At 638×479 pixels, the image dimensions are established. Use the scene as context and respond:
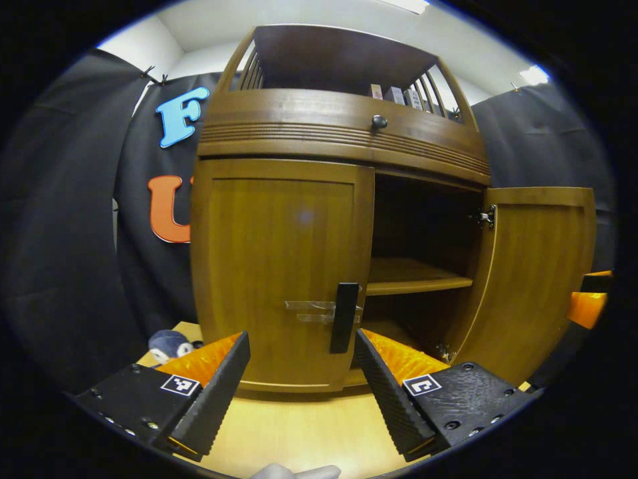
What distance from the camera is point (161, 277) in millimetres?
645

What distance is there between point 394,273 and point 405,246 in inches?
11.02

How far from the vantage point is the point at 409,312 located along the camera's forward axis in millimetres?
598

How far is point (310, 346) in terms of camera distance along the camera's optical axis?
0.308m

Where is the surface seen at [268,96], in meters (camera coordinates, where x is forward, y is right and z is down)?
(0.254, -0.075, -0.256)

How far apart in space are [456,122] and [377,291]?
39.8 cm

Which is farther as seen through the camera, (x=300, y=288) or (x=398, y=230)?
(x=398, y=230)

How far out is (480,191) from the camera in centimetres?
31.9

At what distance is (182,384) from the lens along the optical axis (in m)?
0.059

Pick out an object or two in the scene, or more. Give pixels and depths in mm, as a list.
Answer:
- black handle (344, 317): 295 mm

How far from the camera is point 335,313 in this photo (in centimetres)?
29.4

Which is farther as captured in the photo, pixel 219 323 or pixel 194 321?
pixel 194 321

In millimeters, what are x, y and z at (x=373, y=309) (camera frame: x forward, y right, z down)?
(695, 193, 279)

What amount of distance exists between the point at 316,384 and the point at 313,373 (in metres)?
0.041

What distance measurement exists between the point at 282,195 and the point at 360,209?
108mm

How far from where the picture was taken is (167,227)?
63.4 cm

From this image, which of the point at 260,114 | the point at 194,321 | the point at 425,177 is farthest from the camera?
the point at 194,321

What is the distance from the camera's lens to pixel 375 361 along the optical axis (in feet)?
0.344
